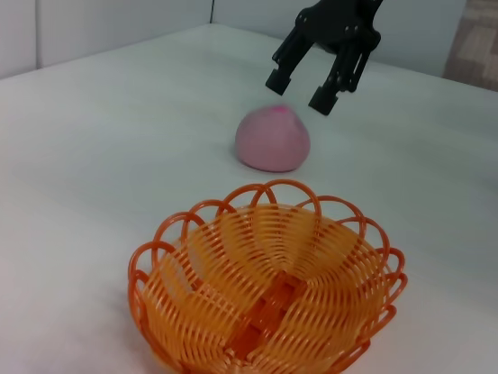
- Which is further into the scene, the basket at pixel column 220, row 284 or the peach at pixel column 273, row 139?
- the peach
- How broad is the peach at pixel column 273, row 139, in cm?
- 6.0cm
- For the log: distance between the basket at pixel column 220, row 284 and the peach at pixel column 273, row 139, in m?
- 0.162m
